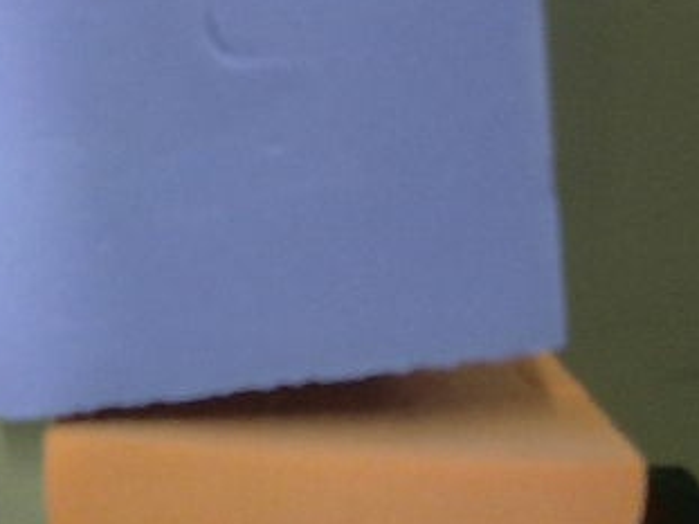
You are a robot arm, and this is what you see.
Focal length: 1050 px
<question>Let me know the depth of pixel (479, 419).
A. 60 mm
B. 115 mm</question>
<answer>B. 115 mm</answer>
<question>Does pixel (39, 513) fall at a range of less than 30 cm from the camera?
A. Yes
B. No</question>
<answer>A. Yes</answer>
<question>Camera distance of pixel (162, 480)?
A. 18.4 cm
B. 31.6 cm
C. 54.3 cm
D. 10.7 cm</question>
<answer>D. 10.7 cm</answer>
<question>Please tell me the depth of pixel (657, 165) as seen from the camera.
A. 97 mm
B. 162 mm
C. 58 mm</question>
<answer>B. 162 mm</answer>
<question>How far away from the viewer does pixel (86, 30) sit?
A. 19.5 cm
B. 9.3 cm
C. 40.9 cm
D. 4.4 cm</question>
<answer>B. 9.3 cm</answer>
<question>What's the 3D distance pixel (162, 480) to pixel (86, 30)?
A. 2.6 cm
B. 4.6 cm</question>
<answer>B. 4.6 cm</answer>
